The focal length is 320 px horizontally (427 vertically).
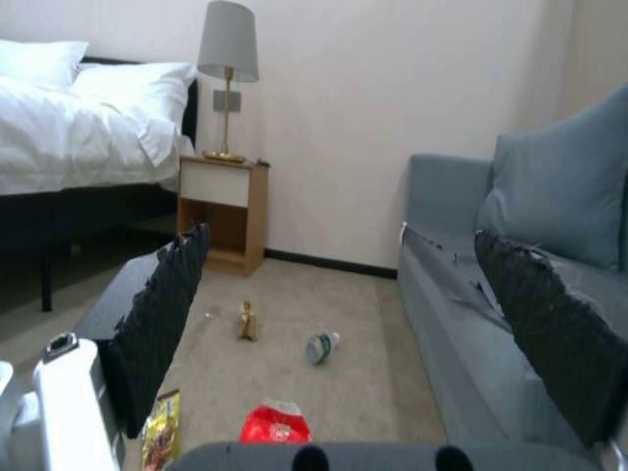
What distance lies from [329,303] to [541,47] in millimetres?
1579

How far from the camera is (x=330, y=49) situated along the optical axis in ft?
6.22

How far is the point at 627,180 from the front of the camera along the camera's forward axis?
42.95 inches

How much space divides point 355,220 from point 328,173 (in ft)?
0.90

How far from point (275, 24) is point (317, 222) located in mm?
937

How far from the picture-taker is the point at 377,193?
194.2 centimetres

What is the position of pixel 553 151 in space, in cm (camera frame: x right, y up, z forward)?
(97.6, 26.4, 128.6)

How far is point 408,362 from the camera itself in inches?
44.10

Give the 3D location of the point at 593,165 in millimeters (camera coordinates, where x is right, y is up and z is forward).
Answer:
(1004, 196, 1136)

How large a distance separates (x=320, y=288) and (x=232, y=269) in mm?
473

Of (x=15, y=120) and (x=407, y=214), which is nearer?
(x=15, y=120)

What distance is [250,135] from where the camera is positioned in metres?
2.01

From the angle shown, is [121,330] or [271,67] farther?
[271,67]

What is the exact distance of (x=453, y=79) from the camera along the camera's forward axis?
1822mm

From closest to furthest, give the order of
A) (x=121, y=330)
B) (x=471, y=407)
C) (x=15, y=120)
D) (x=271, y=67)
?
(x=121, y=330)
(x=471, y=407)
(x=15, y=120)
(x=271, y=67)

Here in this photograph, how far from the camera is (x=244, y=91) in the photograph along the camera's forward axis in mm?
1988

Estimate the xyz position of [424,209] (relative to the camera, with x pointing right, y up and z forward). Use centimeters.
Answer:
(61.0, 11.8, 175.0)

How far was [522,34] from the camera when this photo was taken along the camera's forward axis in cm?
174.8

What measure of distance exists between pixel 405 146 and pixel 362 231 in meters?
0.46

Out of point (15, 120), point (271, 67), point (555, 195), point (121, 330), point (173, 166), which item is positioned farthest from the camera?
point (271, 67)

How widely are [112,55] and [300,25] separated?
4.100ft

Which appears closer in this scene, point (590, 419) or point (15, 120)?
point (590, 419)

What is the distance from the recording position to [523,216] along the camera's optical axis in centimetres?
135.1
